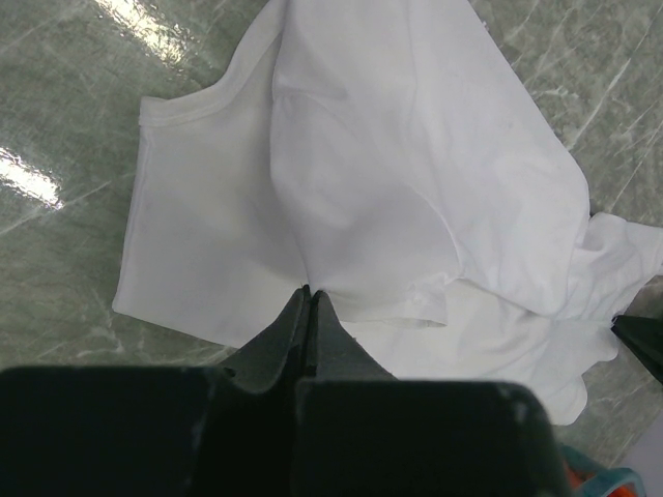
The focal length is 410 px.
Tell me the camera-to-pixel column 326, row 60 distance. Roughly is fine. around 0.22 m
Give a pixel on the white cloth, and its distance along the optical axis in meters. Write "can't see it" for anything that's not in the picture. column 414, row 186, 0.27 m
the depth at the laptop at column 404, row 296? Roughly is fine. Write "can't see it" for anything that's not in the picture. can't see it
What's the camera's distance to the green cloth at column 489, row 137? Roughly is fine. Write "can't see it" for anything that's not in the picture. can't see it
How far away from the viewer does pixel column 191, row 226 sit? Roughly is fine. around 0.24 m
